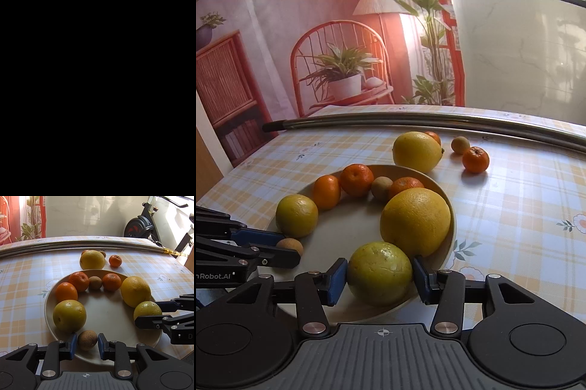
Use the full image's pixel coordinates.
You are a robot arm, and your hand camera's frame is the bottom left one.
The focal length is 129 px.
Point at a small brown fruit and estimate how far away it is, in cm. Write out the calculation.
Location: (87, 340)
Opposite edges: (87, 330), (87, 351)
Apparent size = 351 - 330 = 21 px
True size ≈ 2.5 cm
Distance from the camera = focal length × true size / apparent size = 129 × 2.5 / 21 = 15.4 cm
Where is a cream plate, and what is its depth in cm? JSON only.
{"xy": [106, 313], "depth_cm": 22.0}
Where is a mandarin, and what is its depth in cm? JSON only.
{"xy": [115, 261], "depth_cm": 31.8}
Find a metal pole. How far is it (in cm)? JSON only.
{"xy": [54, 247], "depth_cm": 36.6}
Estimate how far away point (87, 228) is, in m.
1.332
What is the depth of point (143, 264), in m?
0.367
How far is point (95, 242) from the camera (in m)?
0.390
